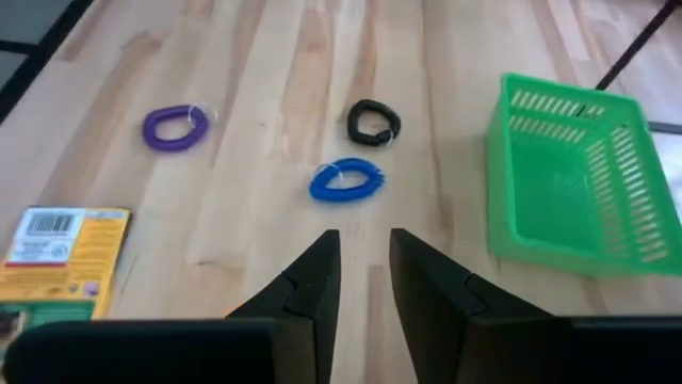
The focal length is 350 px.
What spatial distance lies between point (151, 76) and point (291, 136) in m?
0.15

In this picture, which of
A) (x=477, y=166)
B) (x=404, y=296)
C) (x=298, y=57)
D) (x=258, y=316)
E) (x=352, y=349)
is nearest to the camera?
(x=258, y=316)

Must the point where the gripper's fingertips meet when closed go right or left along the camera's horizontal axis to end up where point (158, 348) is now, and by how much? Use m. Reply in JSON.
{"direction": "left", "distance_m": 0.029}

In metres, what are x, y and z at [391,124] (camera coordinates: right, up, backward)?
(0.048, 0.060, -0.315)

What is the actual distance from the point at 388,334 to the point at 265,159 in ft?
0.55

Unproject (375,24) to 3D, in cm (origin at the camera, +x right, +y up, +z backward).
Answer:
(4.2, 19.1, -39.6)

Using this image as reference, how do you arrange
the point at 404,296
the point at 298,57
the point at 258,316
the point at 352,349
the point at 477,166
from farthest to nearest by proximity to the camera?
the point at 298,57
the point at 477,166
the point at 352,349
the point at 404,296
the point at 258,316

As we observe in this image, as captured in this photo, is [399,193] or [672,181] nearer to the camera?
[399,193]

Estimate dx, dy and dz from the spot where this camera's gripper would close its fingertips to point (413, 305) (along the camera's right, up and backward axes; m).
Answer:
(0.008, -0.009, 0.025)

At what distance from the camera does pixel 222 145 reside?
0.30 meters

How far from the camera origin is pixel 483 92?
1.157 feet

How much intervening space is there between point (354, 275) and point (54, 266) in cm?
20.2

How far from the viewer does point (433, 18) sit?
40.9 centimetres

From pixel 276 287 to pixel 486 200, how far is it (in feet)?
0.85

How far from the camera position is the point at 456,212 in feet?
0.92

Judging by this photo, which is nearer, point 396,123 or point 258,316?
point 258,316

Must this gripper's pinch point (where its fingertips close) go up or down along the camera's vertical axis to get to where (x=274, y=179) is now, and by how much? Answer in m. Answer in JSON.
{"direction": "up", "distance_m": 0.028}

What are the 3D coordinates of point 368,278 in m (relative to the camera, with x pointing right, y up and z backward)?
(0.021, -0.063, -0.250)

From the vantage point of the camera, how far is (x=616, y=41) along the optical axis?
16.15 inches

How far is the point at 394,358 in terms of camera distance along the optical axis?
0.23 m

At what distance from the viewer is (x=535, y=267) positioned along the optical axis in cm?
26.2

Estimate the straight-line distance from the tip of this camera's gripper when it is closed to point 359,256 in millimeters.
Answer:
152

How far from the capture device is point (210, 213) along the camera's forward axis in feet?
0.88

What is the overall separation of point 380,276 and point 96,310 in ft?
0.62

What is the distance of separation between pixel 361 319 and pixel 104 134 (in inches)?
10.32

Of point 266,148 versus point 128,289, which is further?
point 266,148

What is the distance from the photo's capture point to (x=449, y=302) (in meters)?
0.06
